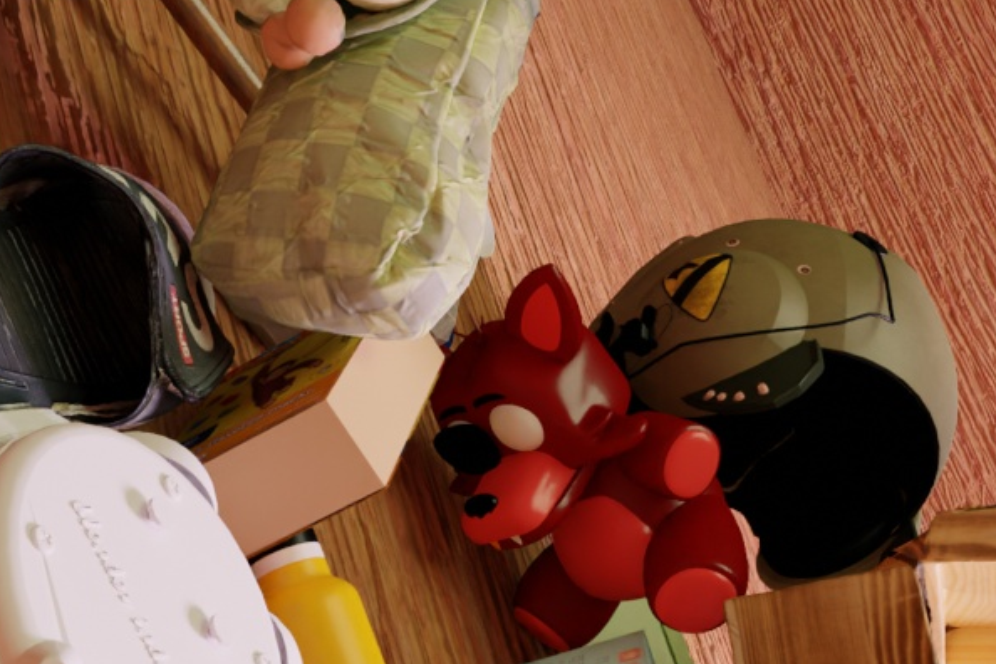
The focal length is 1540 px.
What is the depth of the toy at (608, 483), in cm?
78.6
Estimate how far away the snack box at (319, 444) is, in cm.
60.7
